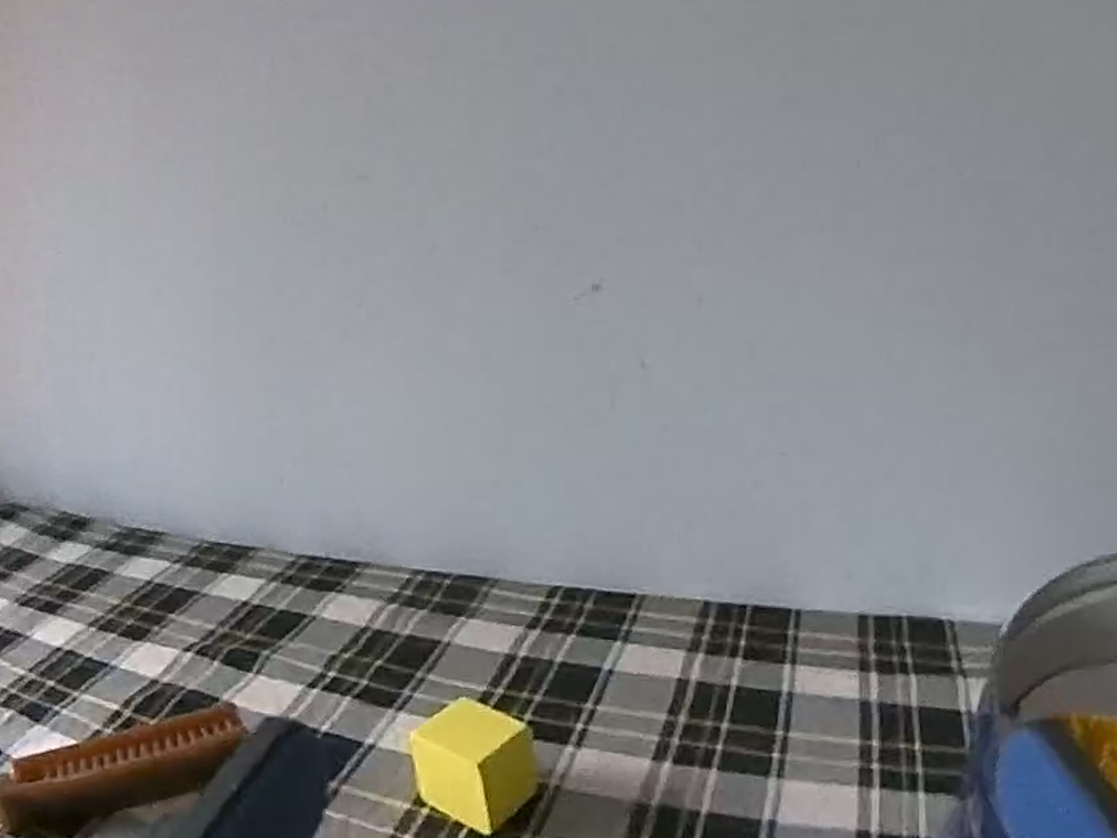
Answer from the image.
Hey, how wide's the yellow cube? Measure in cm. 4.0 centimetres.
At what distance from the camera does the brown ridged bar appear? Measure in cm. 21.5 centimetres.
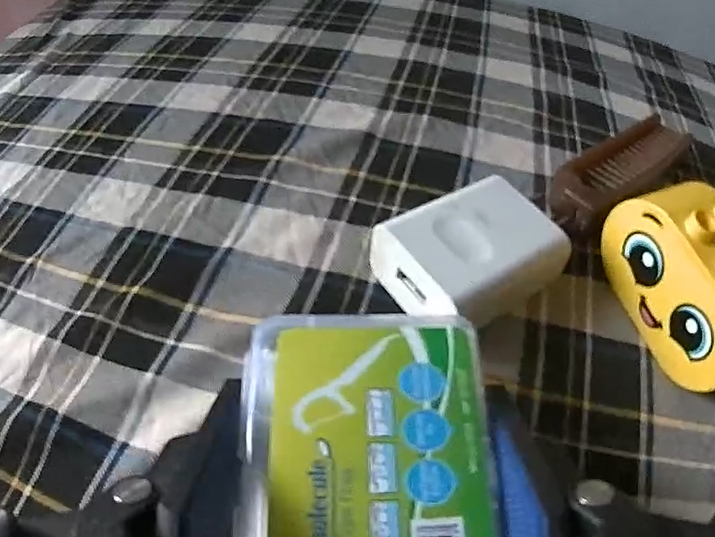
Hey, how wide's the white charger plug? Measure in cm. 5.3 centimetres.
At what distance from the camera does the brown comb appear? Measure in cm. 17.2 centimetres.
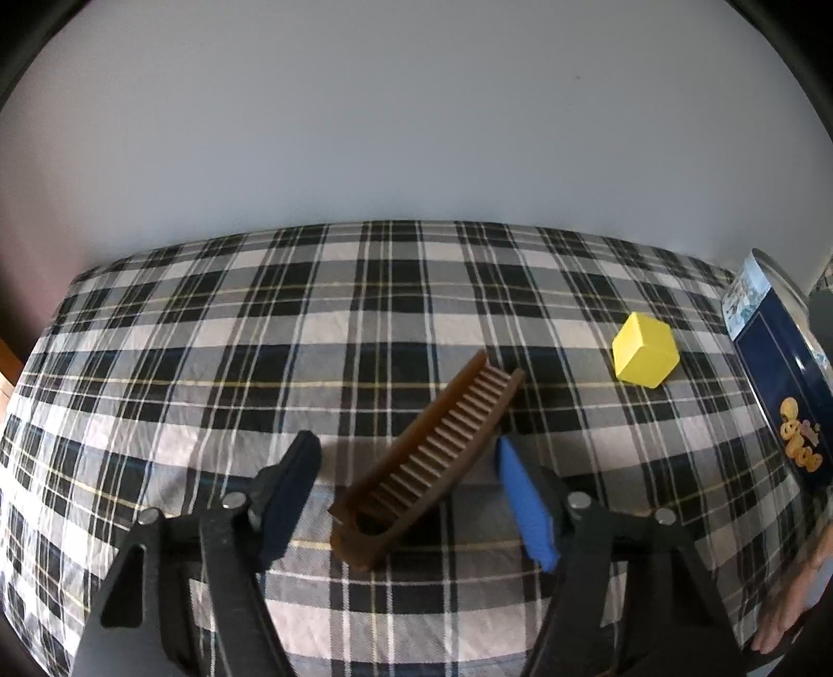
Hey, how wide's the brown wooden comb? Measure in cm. 2.5 centimetres.
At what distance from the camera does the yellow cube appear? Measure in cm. 12.6 centimetres.
